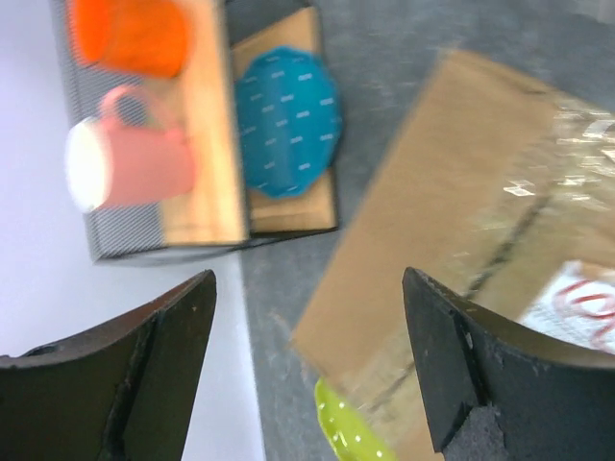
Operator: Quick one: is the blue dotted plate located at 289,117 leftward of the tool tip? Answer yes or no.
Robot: yes
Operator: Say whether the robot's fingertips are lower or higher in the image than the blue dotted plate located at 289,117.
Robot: lower
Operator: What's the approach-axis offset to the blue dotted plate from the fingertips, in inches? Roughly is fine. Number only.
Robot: 14
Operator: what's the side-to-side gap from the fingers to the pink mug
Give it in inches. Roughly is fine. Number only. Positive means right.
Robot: -7
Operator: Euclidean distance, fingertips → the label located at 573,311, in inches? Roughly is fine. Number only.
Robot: 6
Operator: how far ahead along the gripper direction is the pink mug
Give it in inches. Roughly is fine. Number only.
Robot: 7
